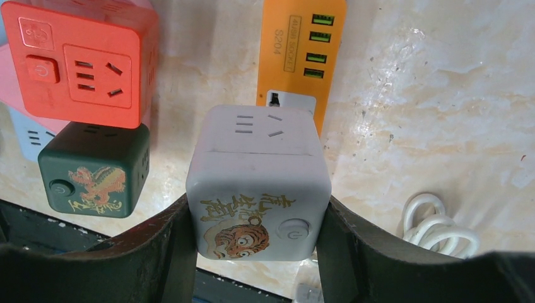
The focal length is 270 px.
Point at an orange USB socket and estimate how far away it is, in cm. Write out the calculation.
Location: (303, 22)
Endpoints: (259, 61), (334, 67)
Size in the image = sqrt((334 - 259)^2 + (67 - 61)^2) = 75 px
True size: about 4.8 cm
Distance = focal length * true size / size in the image = 270 * 4.8 / 75 = 17.3 cm
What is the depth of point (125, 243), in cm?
7.3
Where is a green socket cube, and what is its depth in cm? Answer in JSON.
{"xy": [93, 159], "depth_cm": 17.5}
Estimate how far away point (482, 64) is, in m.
0.179
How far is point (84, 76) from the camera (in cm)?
14.4
